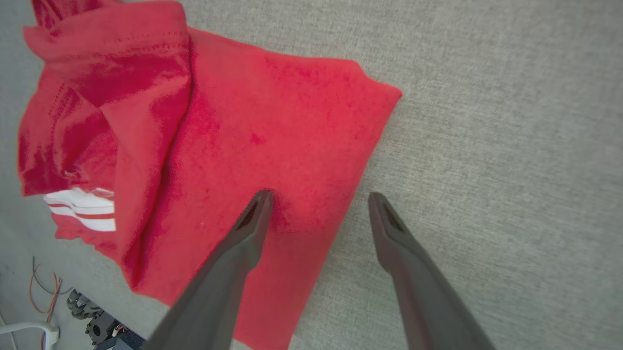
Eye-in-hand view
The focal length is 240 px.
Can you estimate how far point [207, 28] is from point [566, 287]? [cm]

I get 22.9 cm.

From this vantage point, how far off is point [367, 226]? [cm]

Depth: 12.4 cm.

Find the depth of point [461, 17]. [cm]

Approximately 11.0 cm.

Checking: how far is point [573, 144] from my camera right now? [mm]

Point [573, 144] sits about 100 mm away.

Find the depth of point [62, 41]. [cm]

It's about 10.4 cm away.

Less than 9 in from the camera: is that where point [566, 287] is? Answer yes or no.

Yes.

